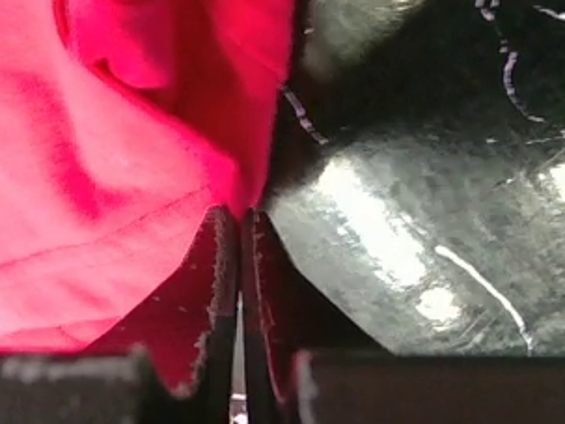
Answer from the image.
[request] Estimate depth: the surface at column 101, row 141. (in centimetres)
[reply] 16.5 centimetres
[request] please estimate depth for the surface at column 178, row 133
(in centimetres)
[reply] 14.8 centimetres
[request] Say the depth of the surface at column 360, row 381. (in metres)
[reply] 0.035 metres
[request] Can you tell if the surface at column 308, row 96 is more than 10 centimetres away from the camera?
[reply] yes
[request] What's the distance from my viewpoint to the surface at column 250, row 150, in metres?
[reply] 0.154 metres
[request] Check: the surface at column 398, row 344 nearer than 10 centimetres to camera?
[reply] no
